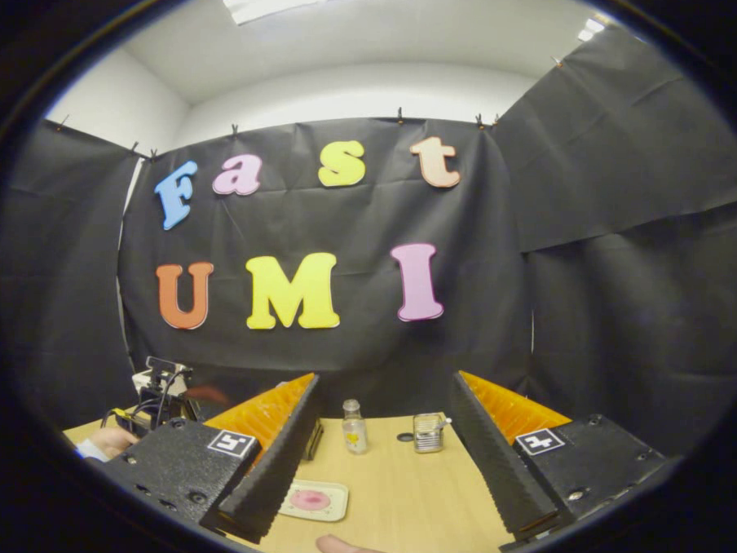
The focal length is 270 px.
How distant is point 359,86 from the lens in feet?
3.932

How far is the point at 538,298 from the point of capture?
0.807 metres

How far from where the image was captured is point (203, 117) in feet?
3.883

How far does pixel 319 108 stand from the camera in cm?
112.2

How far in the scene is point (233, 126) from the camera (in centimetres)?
99.3

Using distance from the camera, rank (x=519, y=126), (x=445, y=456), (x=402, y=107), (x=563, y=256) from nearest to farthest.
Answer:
(x=445, y=456) < (x=563, y=256) < (x=519, y=126) < (x=402, y=107)

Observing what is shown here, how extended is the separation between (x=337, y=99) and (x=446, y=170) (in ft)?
2.671

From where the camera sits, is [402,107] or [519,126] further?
[402,107]

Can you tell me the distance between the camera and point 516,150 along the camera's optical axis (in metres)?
0.863

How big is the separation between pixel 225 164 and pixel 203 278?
0.586 metres

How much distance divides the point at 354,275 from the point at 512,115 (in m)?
1.065

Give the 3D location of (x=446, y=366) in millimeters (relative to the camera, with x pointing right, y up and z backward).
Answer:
(281, -374, -880)

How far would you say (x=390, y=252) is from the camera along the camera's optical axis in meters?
0.938

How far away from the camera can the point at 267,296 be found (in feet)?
3.035

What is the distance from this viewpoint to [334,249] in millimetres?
947

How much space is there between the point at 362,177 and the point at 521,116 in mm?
766

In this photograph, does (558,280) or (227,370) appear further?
(227,370)

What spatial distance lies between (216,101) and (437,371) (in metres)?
2.340

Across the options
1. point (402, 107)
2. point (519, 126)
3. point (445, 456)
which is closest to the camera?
point (445, 456)

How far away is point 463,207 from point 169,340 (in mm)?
1338

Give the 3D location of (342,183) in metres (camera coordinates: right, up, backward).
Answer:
(-0.107, 0.411, -0.974)

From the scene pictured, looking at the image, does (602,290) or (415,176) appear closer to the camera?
(602,290)

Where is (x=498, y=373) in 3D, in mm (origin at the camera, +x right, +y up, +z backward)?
(494, -427, -859)
